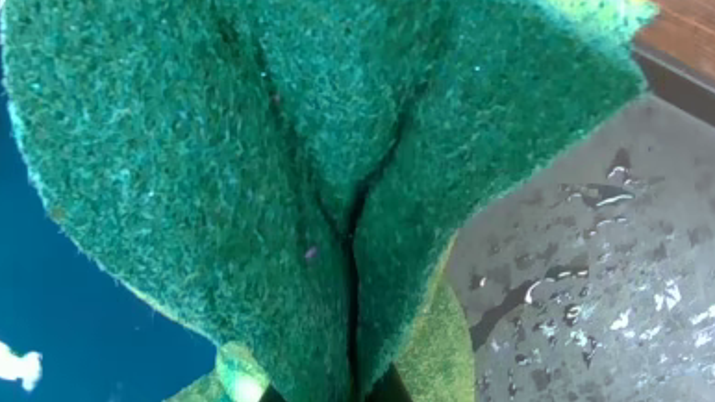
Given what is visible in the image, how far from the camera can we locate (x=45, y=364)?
255 millimetres

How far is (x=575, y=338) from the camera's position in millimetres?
292

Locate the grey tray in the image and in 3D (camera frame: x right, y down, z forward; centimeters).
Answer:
(636, 288), at (13.3, 4.1, 29.2)

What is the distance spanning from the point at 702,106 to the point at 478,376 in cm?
16.2

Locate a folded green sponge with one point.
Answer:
(265, 121)

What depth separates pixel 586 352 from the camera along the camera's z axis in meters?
0.29

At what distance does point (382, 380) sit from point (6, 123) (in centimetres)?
21.5

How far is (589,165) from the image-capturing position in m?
0.28

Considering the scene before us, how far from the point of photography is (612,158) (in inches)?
10.93

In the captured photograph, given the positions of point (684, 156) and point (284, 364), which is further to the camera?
point (684, 156)

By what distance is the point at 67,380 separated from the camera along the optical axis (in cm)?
25.8

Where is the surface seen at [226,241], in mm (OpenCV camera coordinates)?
(-16, 5, 74)

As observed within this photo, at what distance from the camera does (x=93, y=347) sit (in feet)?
0.84

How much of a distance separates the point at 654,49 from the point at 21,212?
0.911ft

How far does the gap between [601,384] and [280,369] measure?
0.27 meters

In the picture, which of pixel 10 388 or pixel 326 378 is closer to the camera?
pixel 326 378

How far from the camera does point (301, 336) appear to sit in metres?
0.08

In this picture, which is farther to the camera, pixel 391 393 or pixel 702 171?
pixel 702 171

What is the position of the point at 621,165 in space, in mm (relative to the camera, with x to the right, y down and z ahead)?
(121, -16, 279)
